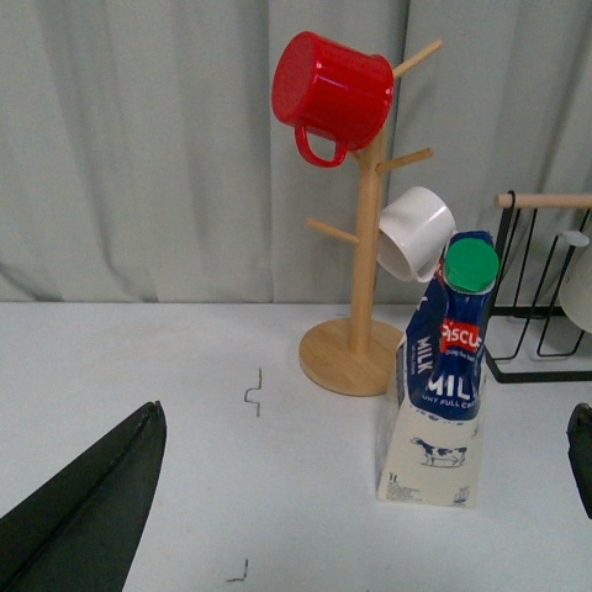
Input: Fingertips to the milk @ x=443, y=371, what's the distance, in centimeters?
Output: roughly 20.2 cm
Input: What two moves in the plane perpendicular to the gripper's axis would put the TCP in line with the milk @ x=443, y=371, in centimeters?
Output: 6.8 cm right and 11.1 cm down
